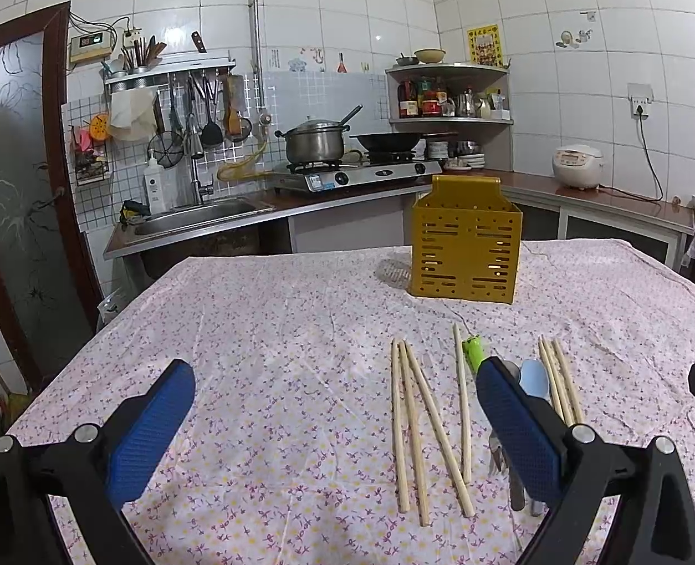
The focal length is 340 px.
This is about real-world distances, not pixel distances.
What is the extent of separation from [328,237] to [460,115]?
1160 millimetres

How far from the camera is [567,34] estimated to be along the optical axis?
3.866ft

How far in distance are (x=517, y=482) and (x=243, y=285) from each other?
48.3cm

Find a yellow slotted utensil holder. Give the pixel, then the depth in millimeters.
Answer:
[465,246], 444 millimeters

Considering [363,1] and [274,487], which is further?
[363,1]

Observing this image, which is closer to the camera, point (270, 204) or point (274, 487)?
point (274, 487)

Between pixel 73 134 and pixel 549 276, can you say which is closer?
pixel 549 276

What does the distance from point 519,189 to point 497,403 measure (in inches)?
57.57

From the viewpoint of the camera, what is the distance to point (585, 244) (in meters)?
0.635

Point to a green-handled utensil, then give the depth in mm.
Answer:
(474, 351), 346 mm

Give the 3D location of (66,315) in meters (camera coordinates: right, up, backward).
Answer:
(-1.346, -0.178, -1.231)

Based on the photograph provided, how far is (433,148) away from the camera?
76.60 inches

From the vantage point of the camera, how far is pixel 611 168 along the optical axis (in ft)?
4.296

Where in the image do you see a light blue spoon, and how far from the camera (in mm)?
(535,376), 296 mm

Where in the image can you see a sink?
[201,215]

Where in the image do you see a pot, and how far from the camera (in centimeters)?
[315,141], 127.3 centimeters

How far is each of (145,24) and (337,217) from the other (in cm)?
128.9

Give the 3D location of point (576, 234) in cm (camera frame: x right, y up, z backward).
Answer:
(91.5, 17.9, -113.3)

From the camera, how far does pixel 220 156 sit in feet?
4.604

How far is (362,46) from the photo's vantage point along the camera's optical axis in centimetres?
164.0

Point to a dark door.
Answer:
(18, 191)

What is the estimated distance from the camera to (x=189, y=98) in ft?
3.919

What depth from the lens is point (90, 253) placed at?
124.1 cm
